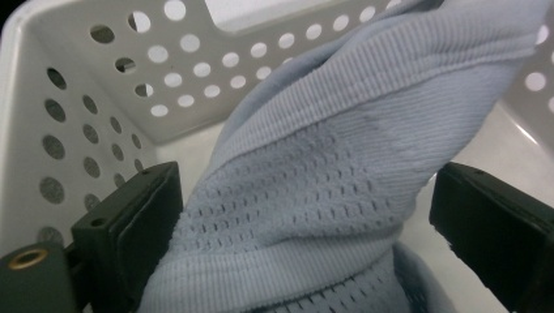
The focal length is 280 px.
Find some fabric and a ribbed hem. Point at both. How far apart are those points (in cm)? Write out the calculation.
Fabric: at (345, 131), depth: about 6.2 cm
Ribbed hem: at (241, 282), depth: about 6.2 cm
Difference in the image plane: about 4.0 cm
Depth difference = 6.2 - 6.2 = 0.0 cm
Total distance = sqrt(difference in the image plane^2 + depth difference^2) = sqrt(4.0^2 + 0.0^2) = 4.0 cm
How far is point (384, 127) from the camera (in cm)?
6.0
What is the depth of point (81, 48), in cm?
10.9
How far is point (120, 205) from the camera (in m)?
0.066
